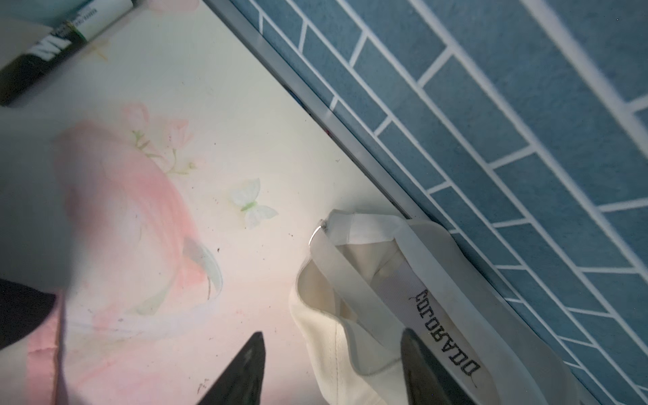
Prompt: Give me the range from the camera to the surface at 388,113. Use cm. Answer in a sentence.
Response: It's 24 centimetres away.

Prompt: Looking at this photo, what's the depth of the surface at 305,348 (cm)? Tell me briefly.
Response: 22 centimetres, roughly.

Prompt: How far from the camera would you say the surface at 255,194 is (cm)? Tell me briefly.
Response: 23 centimetres, roughly.

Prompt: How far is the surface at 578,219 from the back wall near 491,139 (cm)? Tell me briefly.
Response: Roughly 9 centimetres in a straight line.

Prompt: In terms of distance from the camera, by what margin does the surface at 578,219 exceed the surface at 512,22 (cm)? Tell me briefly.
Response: Roughly 5 centimetres farther from the camera.

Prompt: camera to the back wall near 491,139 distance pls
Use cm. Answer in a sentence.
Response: I'd say 19 centimetres.

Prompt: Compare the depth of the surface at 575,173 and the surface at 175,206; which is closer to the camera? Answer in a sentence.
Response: The surface at 575,173 is nearer.

